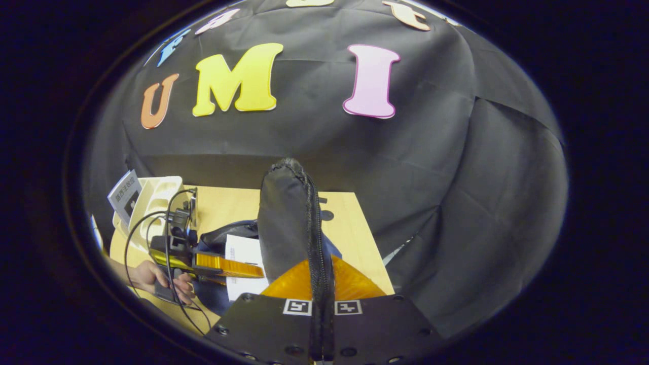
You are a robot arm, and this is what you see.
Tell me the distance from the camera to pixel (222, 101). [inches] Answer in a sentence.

It's 16.8 in away.

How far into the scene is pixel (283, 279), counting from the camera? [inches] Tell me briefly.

Maybe 3.8 in.

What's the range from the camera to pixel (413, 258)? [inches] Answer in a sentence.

Pixel (413, 258) sits about 33.8 in away.

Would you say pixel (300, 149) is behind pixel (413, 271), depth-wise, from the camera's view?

no

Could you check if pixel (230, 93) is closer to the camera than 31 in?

yes

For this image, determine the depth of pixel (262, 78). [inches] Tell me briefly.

Estimated at 15.2 in.

